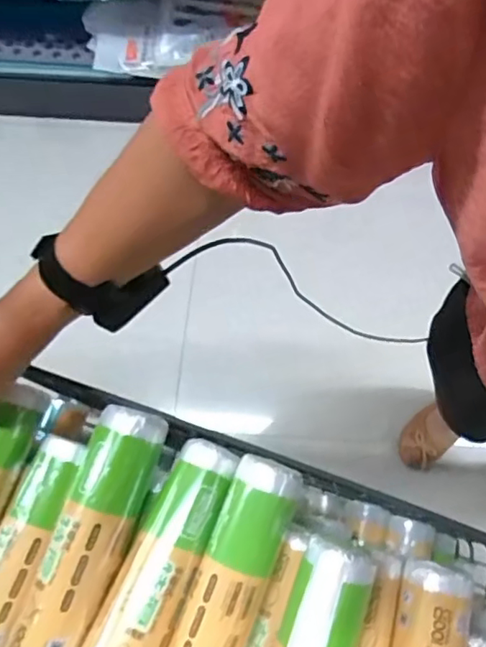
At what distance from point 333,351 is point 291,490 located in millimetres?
864

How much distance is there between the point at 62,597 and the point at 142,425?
0.450ft

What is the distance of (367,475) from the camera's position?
1.216 m

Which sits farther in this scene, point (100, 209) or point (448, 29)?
point (100, 209)

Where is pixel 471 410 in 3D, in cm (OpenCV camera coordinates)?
(30.3, 11.3, 71.0)

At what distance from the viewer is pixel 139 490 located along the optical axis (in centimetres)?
50.1

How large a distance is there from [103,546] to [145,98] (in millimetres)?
1248

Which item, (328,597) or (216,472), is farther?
(216,472)

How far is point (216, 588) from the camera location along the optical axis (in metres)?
0.451

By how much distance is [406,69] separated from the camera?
0.658 feet

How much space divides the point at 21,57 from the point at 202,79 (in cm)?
129.6

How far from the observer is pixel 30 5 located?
4.141 feet

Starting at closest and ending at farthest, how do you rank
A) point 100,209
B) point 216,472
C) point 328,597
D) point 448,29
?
point 448,29 → point 100,209 → point 328,597 → point 216,472

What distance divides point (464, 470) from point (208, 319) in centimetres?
66.4

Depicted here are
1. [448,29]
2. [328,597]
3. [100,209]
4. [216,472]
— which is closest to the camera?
[448,29]

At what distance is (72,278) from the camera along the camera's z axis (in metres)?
0.426

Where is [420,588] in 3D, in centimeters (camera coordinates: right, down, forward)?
(14.9, 21.6, 45.9)

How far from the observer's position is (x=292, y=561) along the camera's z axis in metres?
0.484

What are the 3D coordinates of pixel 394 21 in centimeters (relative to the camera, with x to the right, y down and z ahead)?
(5.6, -11.2, 19.1)

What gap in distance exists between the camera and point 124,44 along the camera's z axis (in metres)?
1.342

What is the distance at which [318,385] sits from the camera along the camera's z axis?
4.333ft

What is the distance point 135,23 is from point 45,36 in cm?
22.6
